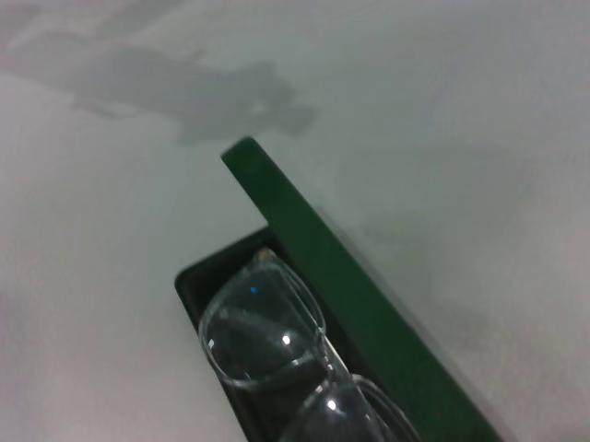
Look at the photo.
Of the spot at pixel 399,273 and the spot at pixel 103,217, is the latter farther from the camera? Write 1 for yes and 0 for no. 1
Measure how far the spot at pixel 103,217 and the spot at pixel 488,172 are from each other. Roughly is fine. 199 millimetres
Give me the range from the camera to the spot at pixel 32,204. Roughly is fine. 312 millimetres
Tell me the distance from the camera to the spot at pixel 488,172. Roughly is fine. 277 millimetres
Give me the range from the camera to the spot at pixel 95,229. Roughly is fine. 293 millimetres
